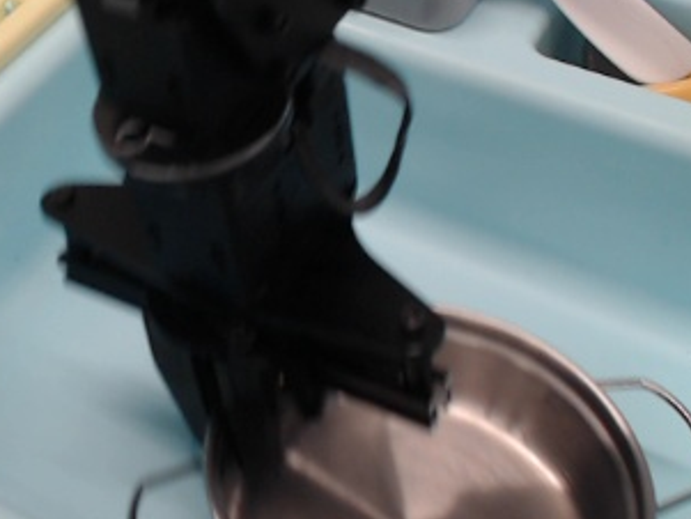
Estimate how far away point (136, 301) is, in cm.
32.6
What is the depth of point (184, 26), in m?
0.248
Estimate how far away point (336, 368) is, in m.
0.308
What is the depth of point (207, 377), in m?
0.336
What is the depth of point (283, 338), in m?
0.309
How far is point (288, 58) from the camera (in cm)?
26.2
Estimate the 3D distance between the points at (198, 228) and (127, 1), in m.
0.058
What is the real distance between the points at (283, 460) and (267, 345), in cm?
4.2
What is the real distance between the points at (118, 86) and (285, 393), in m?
0.085
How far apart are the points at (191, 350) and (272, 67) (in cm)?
9.0
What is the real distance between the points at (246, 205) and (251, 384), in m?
0.051
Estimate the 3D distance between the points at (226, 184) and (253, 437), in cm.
8.4
